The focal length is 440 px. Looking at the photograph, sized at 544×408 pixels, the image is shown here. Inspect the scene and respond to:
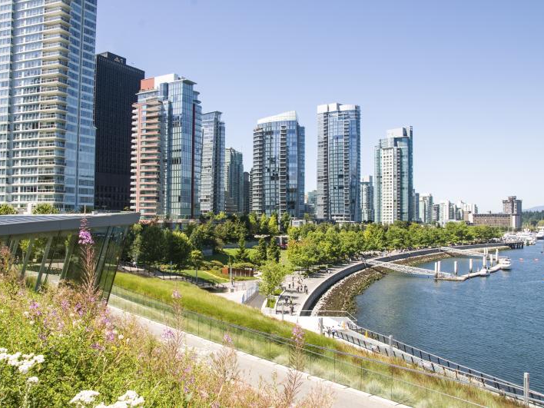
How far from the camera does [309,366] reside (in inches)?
610

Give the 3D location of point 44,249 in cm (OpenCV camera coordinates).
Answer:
(-889, 177, 1691)

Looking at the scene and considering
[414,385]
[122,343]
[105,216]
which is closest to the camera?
[122,343]

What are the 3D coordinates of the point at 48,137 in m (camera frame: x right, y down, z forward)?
(-40.11, -11.81, 77.65)

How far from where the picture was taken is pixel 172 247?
59152 millimetres

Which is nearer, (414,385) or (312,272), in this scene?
(414,385)

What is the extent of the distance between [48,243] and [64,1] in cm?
7817

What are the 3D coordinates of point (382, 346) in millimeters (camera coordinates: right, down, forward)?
(7919, 10291, 31921)

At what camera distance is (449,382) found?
14261 millimetres

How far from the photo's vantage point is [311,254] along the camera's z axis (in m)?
73.0

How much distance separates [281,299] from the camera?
5077 centimetres

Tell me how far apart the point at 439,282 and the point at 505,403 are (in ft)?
219

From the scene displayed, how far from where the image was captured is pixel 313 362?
15.4m

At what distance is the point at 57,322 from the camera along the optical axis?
10219mm

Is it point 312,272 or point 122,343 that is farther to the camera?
point 312,272

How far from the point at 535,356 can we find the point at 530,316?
1630cm

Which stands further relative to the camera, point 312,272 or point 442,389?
point 312,272

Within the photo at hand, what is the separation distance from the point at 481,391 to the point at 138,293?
19322mm

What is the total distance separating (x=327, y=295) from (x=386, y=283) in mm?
18416

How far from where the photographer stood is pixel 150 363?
9.20 m

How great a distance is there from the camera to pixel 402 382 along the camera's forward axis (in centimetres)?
1332

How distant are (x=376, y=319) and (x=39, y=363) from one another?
46167mm

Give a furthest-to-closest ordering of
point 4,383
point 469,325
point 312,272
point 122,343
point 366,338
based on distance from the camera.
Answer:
point 312,272 > point 469,325 > point 366,338 > point 122,343 > point 4,383
